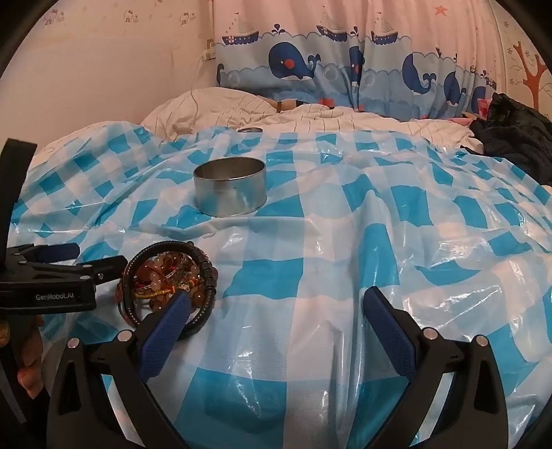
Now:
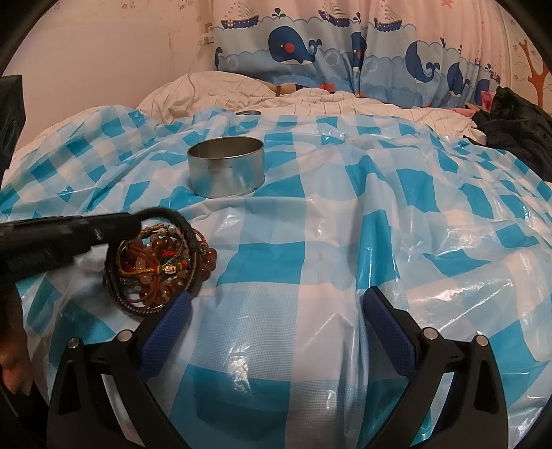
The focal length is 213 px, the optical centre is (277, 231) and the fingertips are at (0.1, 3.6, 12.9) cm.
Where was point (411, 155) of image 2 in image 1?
[405, 172]
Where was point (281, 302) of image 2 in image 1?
[279, 312]
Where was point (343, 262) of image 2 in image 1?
[338, 275]
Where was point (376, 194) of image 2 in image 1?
[373, 210]
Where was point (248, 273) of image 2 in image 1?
[251, 287]
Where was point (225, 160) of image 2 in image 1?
[229, 181]
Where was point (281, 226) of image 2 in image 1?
[282, 243]
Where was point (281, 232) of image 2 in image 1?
[281, 249]
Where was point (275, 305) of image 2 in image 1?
[274, 316]
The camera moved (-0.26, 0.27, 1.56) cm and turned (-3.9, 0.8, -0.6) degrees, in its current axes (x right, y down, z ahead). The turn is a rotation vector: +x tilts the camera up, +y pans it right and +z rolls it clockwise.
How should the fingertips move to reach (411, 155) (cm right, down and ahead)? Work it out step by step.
Same point in image 1: (405, 172)
Lens distortion: too large to triangulate
Depth ≈ 22.3 cm
Right of the camera ≈ 17.5 cm
Down from the camera ≈ -9.9 cm
Offset = (right, down, depth) − fingertips = (17.5, -9.9, 22.3) − (0.1, 3.6, 12.9) = (17.4, -13.5, 9.4) cm
Is that point where the fingertips would close? no
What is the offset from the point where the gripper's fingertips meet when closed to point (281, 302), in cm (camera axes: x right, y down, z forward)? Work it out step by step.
Same point in image 1: (279, 312)
Lens distortion: small
Corrected for the turn = (279, 312) rotated by (3.9, -0.8, 0.6) degrees = (275, 296)
Disparity in x = 275 − 281 = -6 px, too small to triangulate
Depth ≈ 11.2 cm
Right of the camera = (x − centre x) × depth / focal length = (281 − 277) × 11.2 / 213 = 0.2 cm
Down from the camera = (y − centre y) × depth / focal length = (302 − 231) × 11.2 / 213 = 3.7 cm
Offset = (right, down, depth) − fingertips = (0.2, 3.7, 11.2) − (0.1, 3.6, 12.9) = (0.1, 0.1, -1.7) cm
Is that point where the fingertips would close? yes
